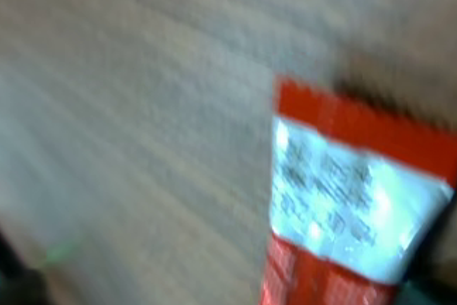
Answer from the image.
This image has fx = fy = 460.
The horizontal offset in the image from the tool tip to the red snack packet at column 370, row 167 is 26mm right.
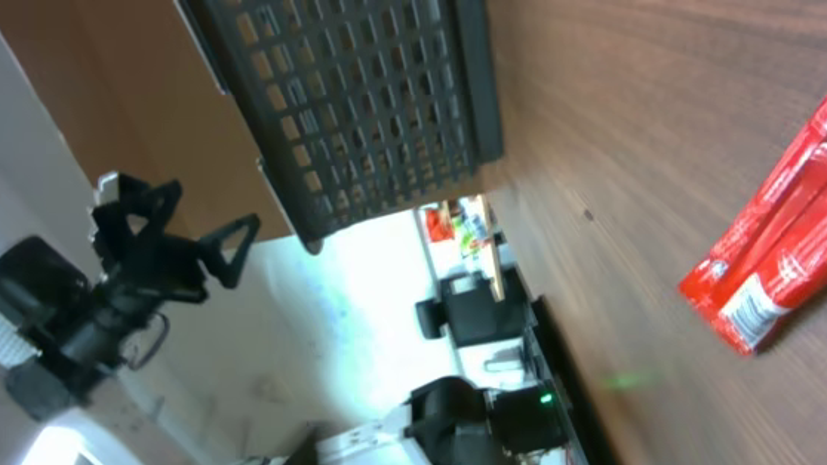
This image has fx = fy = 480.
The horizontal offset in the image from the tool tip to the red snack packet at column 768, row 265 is 107mm right.
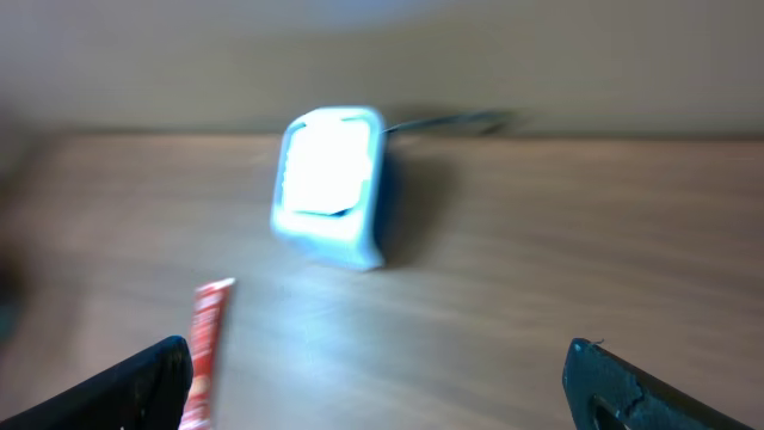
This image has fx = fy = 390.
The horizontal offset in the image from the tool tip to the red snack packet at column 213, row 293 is 181mm left.
